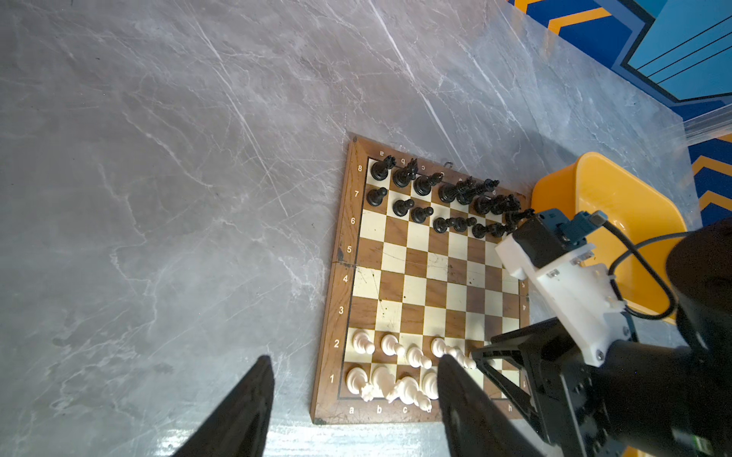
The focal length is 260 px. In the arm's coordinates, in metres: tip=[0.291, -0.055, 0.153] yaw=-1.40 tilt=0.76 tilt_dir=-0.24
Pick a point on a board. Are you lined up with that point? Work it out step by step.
Board: pixel (420, 284)
Where the gripper would land, going straight down: (295, 321)
Error right in the image ≈ 0.119 m
Error up in the image ≈ 0.029 m
Image right, in the arm's axes = (cos(yaw), sin(yaw)) = (cos(-1.40), sin(-1.40)) = (0.170, -0.985)
Image up, in the arm's axes = (-sin(yaw), cos(yaw)) = (0.985, 0.170)
Move = error right · image right + error up · image up = 0.119 · (0.170, -0.985) + 0.029 · (0.985, 0.170) = (0.049, -0.112) m
Goal = tip + move = (0.291, -0.055) + (0.049, -0.112) = (0.340, -0.167) m
Length of the move = √(0.049² + (-0.112)²) = 0.122 m
Lined up (within 0.02 m)? 0.122 ≥ 0.02, so no
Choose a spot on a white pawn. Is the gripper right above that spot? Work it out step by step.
White pawn: pixel (364, 346)
Where the gripper would land, going straight down: (295, 321)
Error right in the image ≈ 0.052 m
Error up in the image ≈ -0.017 m
Image right, in the arm's axes = (cos(yaw), sin(yaw)) = (cos(-1.40), sin(-1.40)) = (0.170, -0.985)
Image up, in the arm's axes = (-sin(yaw), cos(yaw)) = (0.985, 0.170)
Move = error right · image right + error up · image up = 0.052 · (0.170, -0.985) + (-0.017) · (0.985, 0.170) = (-0.008, -0.054) m
Goal = tip + move = (0.291, -0.055) + (-0.008, -0.054) = (0.283, -0.109) m
Length of the move = √((-0.008)² + (-0.054)²) = 0.055 m
Lined up (within 0.02 m)? 0.055 ≥ 0.02, so no
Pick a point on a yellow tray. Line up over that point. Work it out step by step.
Yellow tray: pixel (591, 186)
Where the gripper would land, going straight down: (295, 321)
Error right in the image ≈ 0.402 m
Error up in the image ≈ 0.157 m
Image right, in the arm's axes = (cos(yaw), sin(yaw)) = (cos(-1.40), sin(-1.40)) = (0.170, -0.985)
Image up, in the arm's axes = (-sin(yaw), cos(yaw)) = (0.985, 0.170)
Move = error right · image right + error up · image up = 0.402 · (0.170, -0.985) + 0.157 · (0.985, 0.170) = (0.223, -0.369) m
Goal = tip + move = (0.291, -0.055) + (0.223, -0.369) = (0.514, -0.424) m
Length of the move = √(0.223² + (-0.369)²) = 0.431 m
Already lined up (within 0.02 m)? 0.431 ≥ 0.02, so no
